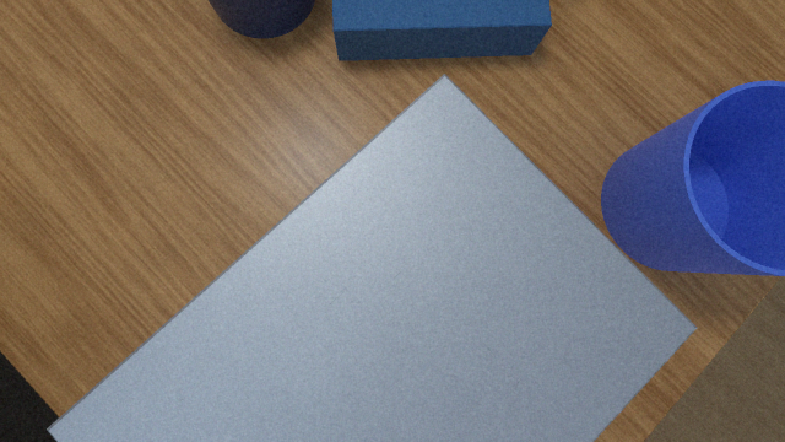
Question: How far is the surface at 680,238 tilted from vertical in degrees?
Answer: Roughly 3°.

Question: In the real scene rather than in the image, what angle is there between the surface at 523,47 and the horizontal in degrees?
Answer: Roughly 90°.

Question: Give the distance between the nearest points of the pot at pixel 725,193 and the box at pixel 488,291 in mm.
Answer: Roughly 102 mm.

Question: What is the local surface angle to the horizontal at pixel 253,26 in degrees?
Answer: Roughly 88°.

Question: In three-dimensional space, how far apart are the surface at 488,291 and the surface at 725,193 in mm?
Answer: Roughly 323 mm.

